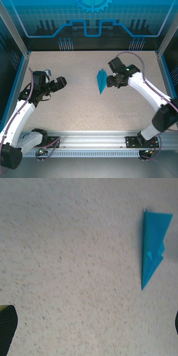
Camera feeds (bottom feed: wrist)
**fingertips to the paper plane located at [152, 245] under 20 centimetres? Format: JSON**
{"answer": false}

